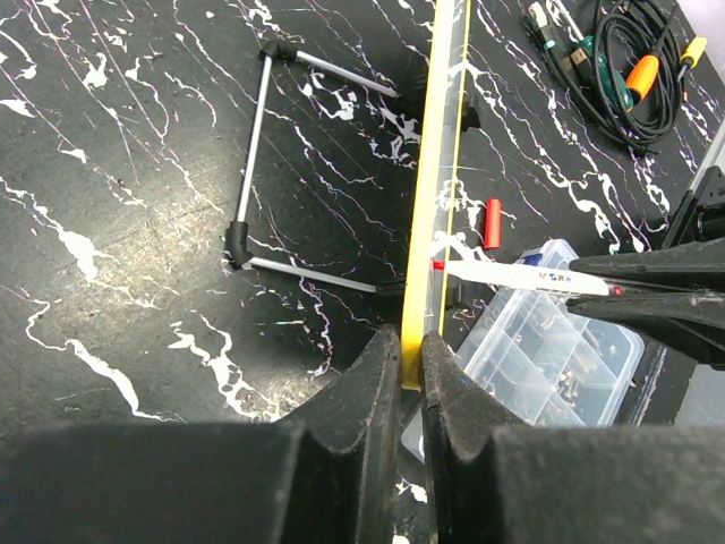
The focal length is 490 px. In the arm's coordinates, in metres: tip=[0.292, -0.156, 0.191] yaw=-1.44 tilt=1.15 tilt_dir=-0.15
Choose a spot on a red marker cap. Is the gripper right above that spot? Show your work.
Red marker cap: pixel (493, 222)
Where the gripper would land: (256, 353)
Error right in the image ≈ 0.180 m
Error up in the image ≈ 0.110 m
Image right, in the arm's axes = (cos(yaw), sin(yaw)) = (cos(-1.44), sin(-1.44)) = (0.130, -0.991)
Image up, in the arm's axes = (-sin(yaw), cos(yaw)) = (0.991, 0.130)
Move = error right * image right + error up * image up = 0.180 * (0.130, -0.991) + 0.110 * (0.991, 0.130) = (0.132, -0.164) m
Target = tip + move = (0.292, -0.156) + (0.132, -0.164) = (0.424, -0.320) m
Length of the move = sqrt(0.132^2 + (-0.164)^2) = 0.211 m
Lined up (within 0.02 m)? 0.211 >= 0.02, so no
